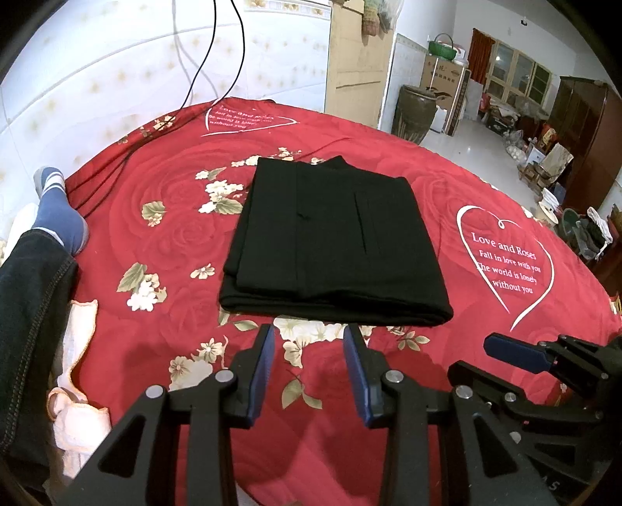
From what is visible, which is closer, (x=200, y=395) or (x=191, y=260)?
(x=200, y=395)

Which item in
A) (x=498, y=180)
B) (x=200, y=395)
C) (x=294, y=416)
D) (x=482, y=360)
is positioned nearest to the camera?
(x=200, y=395)

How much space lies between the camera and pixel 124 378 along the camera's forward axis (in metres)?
0.154

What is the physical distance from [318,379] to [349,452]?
66 mm

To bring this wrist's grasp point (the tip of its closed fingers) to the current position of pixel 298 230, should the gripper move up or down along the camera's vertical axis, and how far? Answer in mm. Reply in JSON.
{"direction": "up", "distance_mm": 70}

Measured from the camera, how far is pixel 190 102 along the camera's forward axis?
41.4 cm

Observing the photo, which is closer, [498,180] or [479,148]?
[498,180]

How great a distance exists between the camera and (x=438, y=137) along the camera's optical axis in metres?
1.948

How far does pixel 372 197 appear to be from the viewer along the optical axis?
10.33 inches

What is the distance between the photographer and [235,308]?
0.646ft

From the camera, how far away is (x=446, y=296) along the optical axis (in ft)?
0.643

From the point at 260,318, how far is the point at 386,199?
0.633 ft

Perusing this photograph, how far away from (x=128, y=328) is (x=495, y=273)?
0.426m

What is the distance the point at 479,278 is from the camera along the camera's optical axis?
0.771ft

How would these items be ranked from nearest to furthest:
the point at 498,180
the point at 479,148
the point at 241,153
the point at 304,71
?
the point at 241,153 < the point at 304,71 < the point at 498,180 < the point at 479,148

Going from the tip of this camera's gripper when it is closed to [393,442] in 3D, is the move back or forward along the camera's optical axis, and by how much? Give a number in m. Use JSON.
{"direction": "back", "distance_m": 0.080}

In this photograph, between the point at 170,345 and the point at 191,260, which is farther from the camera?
the point at 191,260

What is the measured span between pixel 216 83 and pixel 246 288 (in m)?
0.561

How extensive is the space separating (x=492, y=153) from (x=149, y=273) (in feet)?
11.017

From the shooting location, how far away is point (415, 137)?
163.1 cm

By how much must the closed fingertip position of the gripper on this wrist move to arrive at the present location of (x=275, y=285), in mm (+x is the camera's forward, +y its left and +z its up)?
(57, 25, 21)

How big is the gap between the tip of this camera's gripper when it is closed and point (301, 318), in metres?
0.074

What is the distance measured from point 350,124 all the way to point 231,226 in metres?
0.419

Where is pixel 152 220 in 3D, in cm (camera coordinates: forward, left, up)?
(26.1, 20.0, 6.1)

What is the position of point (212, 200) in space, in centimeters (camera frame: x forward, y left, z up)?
(28.3, 12.2, 8.7)

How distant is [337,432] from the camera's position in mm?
150

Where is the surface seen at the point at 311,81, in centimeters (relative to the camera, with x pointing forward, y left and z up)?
(70.2, -1.9, 70.1)
